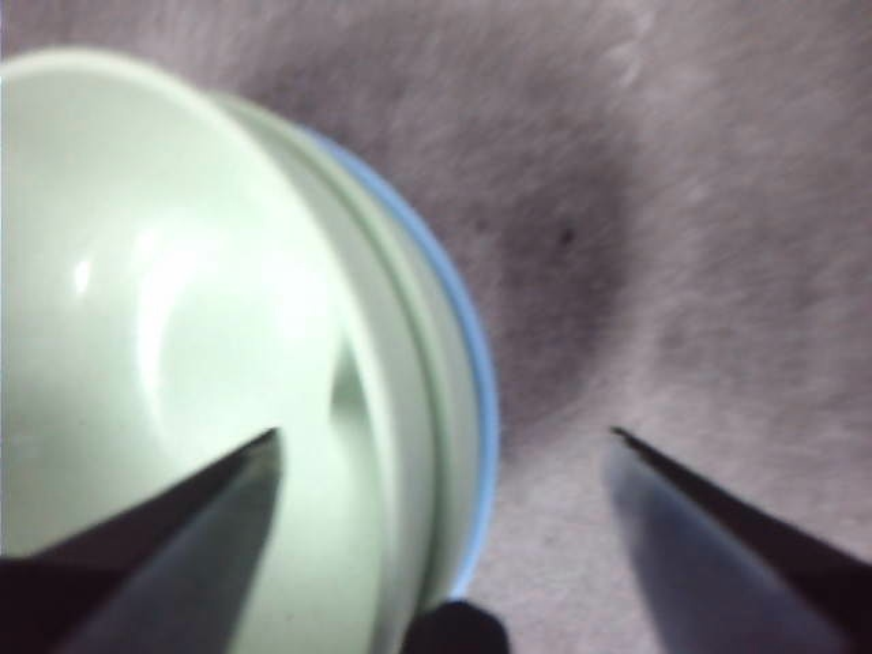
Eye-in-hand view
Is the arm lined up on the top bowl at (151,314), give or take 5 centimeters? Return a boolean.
false
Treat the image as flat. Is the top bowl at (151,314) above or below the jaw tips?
above
